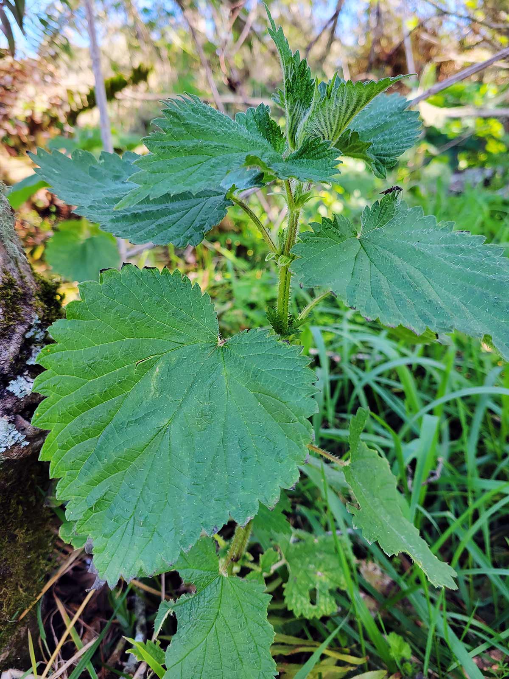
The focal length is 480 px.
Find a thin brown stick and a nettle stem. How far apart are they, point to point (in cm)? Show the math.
Thin brown stick: pixel (52, 580), depth: about 20.8 cm
Nettle stem: pixel (286, 251), depth: about 18.9 cm
Gap across the image: about 17.3 cm
Depth gap = 20.8 - 18.9 = 1.9 cm
Straight-line distance = sqrt(gap across the image^2 + depth gap^2) = sqrt(17.3^2 + 1.9^2) = 17.4 cm
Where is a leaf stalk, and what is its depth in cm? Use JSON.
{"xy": [256, 223], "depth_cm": 19.0}
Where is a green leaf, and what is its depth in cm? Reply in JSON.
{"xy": [166, 417], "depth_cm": 16.5}
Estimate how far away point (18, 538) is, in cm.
19.8
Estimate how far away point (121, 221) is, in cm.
19.0
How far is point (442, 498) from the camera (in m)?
0.29
